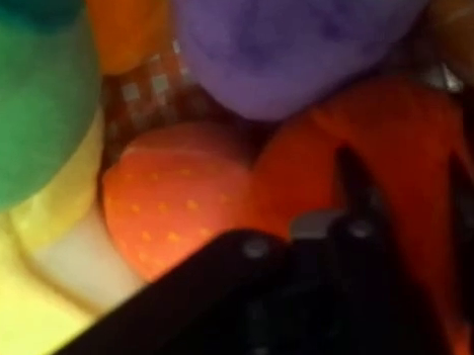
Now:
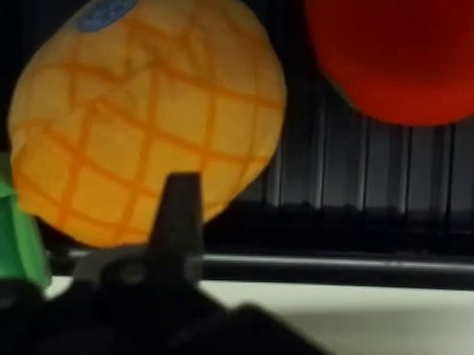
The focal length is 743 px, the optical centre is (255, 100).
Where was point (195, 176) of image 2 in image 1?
on the gripper
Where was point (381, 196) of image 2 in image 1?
out of view
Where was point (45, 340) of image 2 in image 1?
on the gripper
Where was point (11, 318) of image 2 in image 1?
on the gripper
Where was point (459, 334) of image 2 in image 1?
out of view
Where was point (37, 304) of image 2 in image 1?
on the gripper
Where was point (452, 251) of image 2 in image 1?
out of view
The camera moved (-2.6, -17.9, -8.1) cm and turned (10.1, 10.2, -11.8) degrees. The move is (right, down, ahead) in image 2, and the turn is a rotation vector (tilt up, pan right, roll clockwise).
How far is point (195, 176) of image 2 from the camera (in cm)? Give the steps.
Match in image 1: it moves with the camera, so can't triangulate
Estimated depth ≈ 15.1 cm
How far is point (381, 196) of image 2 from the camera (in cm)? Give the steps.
Match in image 1: out of view, so can't triangulate
Estimated depth ≈ 29.8 cm
